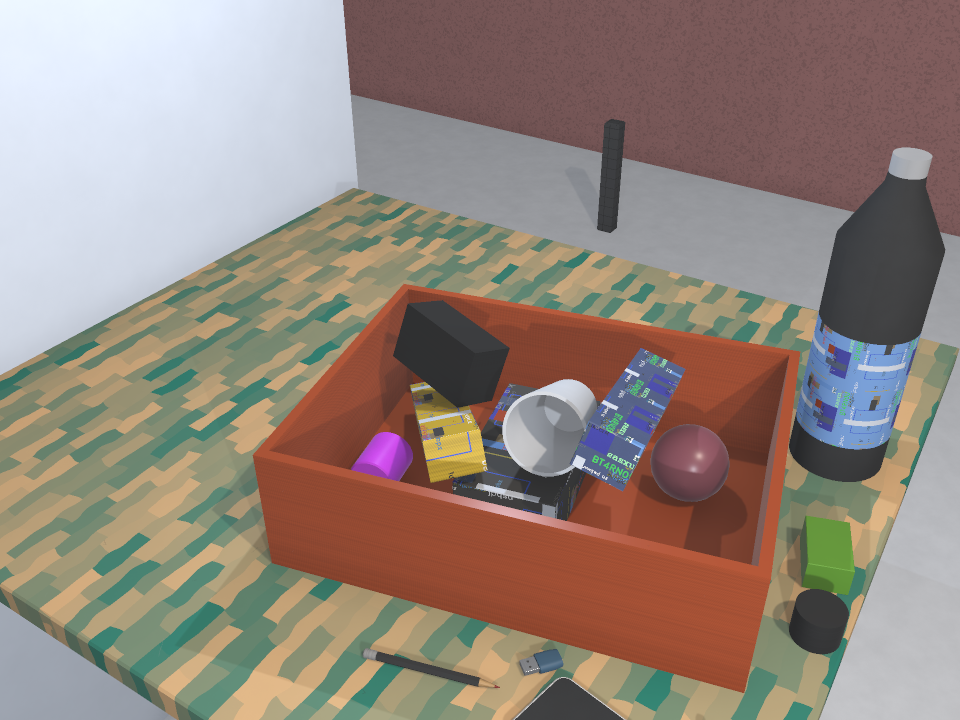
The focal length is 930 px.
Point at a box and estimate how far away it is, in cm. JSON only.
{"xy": [447, 435], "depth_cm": 77.3}
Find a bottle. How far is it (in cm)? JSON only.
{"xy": [869, 325], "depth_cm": 80.2}
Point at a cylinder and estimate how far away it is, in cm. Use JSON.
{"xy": [385, 457], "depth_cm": 85.8}
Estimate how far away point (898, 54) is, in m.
2.79
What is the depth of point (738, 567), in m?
0.64
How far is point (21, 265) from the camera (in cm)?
103.6
